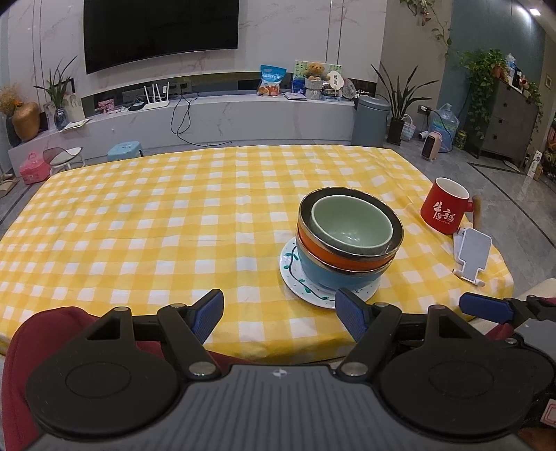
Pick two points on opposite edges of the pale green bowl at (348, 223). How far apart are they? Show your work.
True size ≈ 10.0 cm
Opposite edges: (312, 208), (389, 240)
Size in the image = √((389 − 312)² + (240 − 208)²) = 83 px
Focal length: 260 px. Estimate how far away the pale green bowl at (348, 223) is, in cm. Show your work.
Distance from the camera = focal length × true size ÷ size in the image = 260 × 10.0 ÷ 83 = 31.3 cm
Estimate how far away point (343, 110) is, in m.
1.81
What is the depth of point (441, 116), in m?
1.97
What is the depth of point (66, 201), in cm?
50.4
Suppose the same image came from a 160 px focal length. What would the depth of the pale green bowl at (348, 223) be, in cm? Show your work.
Distance from the camera = focal length × true size ÷ size in the image = 160 × 10.0 ÷ 83 = 19.3 cm
